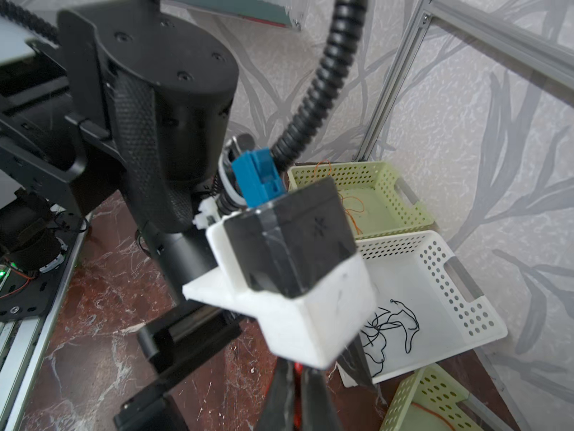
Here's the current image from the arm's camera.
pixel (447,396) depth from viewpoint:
0.347 m.
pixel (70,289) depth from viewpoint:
0.418 m.
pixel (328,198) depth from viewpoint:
0.072 m.
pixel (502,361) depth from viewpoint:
0.440 m.
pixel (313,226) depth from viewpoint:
0.067 m.
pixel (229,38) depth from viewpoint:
0.535 m.
